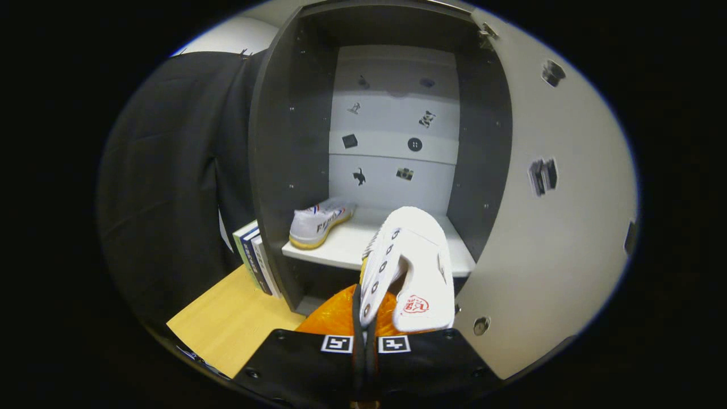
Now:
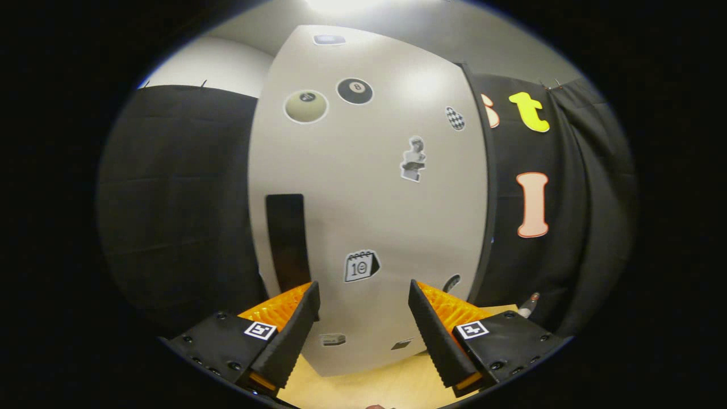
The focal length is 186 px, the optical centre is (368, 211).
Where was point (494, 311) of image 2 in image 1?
hidden
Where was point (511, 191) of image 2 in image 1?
hidden
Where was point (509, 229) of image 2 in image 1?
hidden
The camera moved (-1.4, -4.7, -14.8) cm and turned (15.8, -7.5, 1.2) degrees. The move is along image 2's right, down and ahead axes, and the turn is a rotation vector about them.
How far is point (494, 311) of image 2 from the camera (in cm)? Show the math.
In image 1: hidden, so can't triangulate
Estimated depth ≈ 54.8 cm
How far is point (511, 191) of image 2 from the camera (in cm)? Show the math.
In image 1: hidden, so can't triangulate
Estimated depth ≈ 59.2 cm
